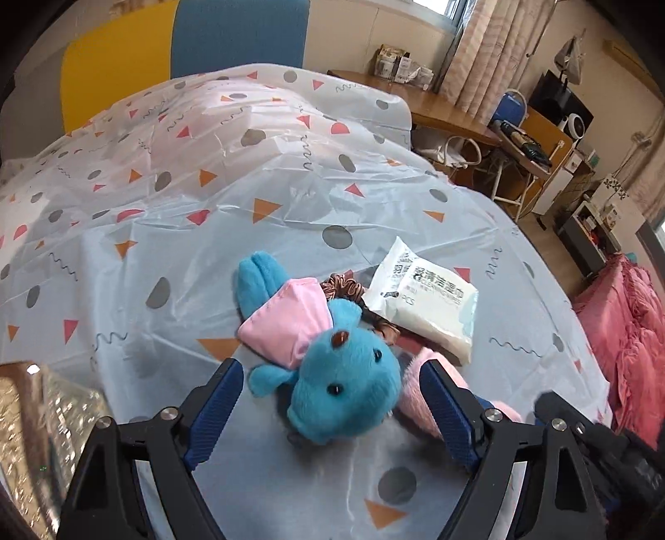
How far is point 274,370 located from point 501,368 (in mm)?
221

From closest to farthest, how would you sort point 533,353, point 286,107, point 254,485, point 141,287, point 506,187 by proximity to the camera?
1. point 254,485
2. point 141,287
3. point 533,353
4. point 286,107
5. point 506,187

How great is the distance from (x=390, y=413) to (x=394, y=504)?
0.252 feet

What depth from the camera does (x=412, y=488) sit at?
144 millimetres

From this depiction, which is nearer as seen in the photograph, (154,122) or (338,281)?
(338,281)

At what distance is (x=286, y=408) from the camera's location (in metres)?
0.168

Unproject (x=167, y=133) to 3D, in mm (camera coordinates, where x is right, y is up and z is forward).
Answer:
(-258, 248, 286)

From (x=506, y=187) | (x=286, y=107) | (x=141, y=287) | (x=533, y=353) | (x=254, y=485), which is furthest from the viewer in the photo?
(x=506, y=187)

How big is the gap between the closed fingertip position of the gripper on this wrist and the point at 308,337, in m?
0.034

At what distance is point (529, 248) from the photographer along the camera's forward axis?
0.340 meters

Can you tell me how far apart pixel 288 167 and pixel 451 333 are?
23.1cm

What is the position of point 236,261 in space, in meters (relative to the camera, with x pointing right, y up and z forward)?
(-0.083, 0.025, 0.216)

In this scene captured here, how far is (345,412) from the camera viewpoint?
0.436 feet

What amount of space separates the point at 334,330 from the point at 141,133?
513 millimetres

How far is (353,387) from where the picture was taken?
0.134 meters

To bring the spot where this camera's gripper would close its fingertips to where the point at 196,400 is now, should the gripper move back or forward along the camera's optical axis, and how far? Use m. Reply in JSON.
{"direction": "back", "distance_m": 0.054}

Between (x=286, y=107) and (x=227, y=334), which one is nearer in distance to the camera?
(x=227, y=334)

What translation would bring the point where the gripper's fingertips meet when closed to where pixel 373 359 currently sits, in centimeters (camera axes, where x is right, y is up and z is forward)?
(2.5, -0.5, 0.9)

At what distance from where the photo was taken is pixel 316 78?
1.378 ft

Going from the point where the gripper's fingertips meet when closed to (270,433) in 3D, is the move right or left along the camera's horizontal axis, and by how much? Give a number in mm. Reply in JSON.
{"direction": "left", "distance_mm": 41}

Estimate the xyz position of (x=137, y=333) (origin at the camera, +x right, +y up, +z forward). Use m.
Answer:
(-0.157, -0.036, 0.163)

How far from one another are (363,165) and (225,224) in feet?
0.760

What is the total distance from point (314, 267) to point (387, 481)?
19.3cm

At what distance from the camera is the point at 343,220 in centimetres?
27.2

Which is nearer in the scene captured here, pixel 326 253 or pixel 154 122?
pixel 326 253

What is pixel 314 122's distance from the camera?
312 mm

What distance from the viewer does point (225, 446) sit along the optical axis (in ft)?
0.466
